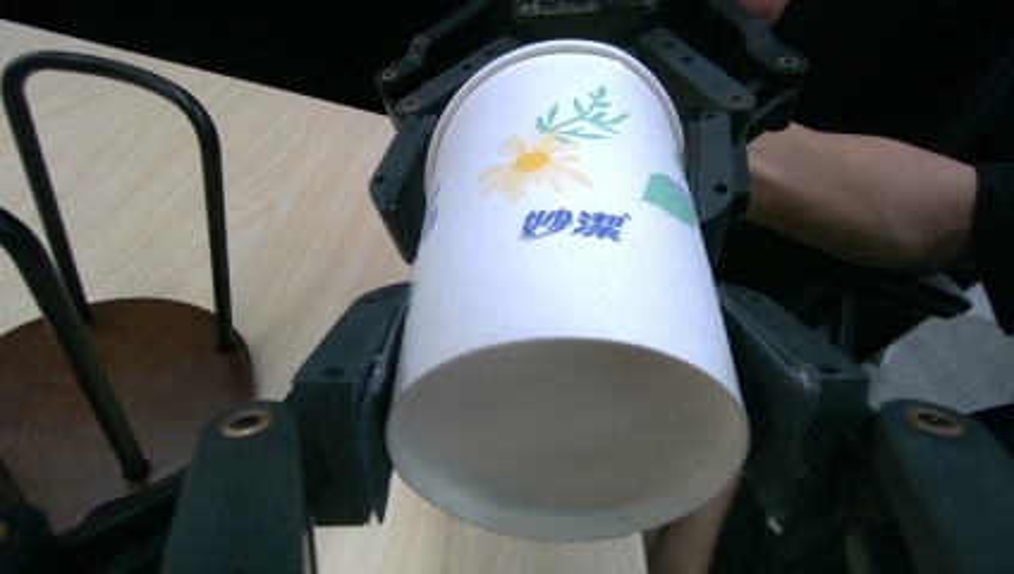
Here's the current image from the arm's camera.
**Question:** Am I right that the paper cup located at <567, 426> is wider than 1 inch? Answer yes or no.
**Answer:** yes

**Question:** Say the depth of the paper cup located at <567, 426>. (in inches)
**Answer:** 2.7 inches

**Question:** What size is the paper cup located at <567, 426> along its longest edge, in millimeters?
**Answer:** 91 millimeters

